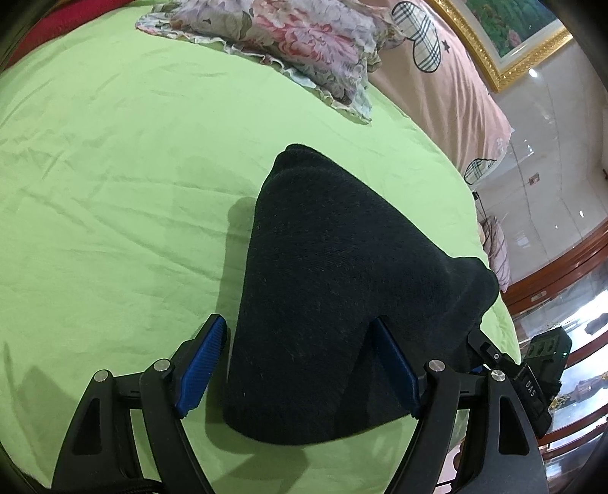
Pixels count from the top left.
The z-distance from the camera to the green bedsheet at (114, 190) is 0.108 meters.
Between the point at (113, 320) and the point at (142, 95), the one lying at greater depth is the point at (142, 95).
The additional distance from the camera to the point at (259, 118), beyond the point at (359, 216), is 0.092 meters.
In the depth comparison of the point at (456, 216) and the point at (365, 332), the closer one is the point at (365, 332).
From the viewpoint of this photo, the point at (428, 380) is 0.065 meters away.
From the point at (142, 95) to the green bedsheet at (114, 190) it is 0.111 meters.
